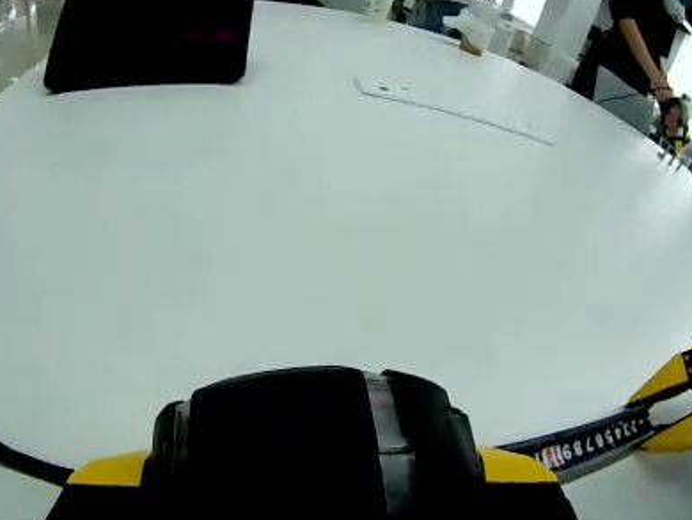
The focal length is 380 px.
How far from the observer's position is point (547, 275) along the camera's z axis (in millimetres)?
260

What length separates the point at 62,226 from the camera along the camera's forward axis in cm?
18.5

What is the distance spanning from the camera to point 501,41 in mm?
4507

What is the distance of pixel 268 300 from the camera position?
188mm

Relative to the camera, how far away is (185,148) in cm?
26.0

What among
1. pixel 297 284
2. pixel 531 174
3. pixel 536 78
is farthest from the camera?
pixel 536 78

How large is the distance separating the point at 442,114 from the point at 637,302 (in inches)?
12.09

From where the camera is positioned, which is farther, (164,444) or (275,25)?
(275,25)

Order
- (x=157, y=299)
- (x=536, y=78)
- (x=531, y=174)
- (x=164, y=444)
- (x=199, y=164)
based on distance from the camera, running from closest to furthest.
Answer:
(x=164, y=444), (x=157, y=299), (x=199, y=164), (x=531, y=174), (x=536, y=78)

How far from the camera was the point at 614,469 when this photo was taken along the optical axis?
0.522 feet

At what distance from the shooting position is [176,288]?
179 millimetres

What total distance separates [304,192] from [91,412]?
0.619 ft

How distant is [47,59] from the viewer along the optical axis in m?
0.367

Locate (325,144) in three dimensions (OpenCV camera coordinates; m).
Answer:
(-0.016, -0.097, 0.304)

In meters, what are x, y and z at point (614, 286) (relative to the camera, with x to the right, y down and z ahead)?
(0.251, 0.021, 0.281)

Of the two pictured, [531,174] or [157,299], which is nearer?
[157,299]

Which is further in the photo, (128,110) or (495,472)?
(128,110)

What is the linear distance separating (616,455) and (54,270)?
0.355 meters

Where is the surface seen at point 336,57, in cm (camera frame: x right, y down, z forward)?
(-1.0, -29.5, 48.8)

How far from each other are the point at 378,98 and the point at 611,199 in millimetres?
351

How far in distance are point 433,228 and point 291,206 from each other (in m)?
0.100

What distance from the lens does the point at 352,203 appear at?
0.843ft

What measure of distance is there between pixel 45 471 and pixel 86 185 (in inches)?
7.54
